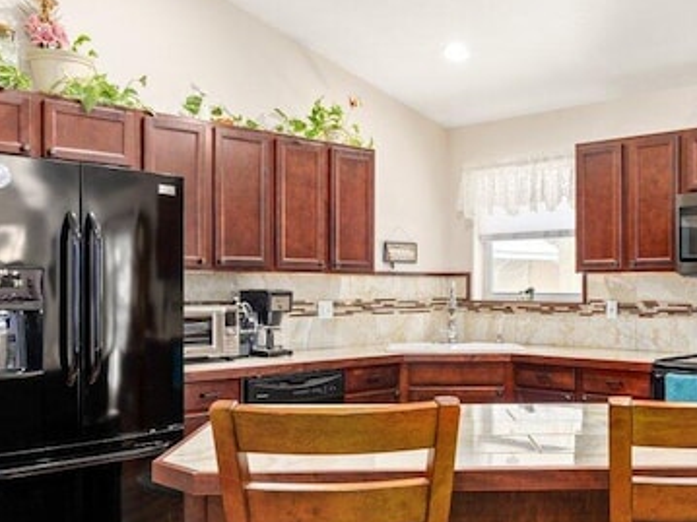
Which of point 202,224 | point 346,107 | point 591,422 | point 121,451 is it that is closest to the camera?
point 591,422

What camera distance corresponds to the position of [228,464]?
142cm

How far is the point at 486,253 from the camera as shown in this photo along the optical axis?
567 cm

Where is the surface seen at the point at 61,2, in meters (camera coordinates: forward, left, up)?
(4.05, 1.36, 1.23)

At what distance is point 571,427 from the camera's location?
1977mm

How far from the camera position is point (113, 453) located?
328 cm

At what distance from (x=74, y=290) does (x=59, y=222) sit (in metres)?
0.27

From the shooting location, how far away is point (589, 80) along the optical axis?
4.67 metres

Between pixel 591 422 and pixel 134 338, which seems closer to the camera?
pixel 591 422

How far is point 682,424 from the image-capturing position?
1.33 meters

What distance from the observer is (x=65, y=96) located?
3648 mm

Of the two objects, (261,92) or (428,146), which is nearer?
(261,92)

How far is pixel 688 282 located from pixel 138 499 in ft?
10.4

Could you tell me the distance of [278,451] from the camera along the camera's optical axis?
1.38m

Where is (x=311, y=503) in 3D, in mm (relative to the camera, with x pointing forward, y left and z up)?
(1418, 65, -439)

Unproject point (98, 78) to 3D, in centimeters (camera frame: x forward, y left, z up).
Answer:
(373, 110, 81)

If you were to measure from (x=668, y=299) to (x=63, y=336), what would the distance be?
3305 millimetres

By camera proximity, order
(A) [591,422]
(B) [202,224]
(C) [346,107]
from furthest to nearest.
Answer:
(C) [346,107]
(B) [202,224]
(A) [591,422]

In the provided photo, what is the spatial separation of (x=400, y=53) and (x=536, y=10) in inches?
41.1

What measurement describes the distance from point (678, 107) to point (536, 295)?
1567mm

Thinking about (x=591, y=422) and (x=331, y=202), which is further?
(x=331, y=202)

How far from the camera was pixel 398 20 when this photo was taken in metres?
4.45

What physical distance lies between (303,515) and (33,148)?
259 cm
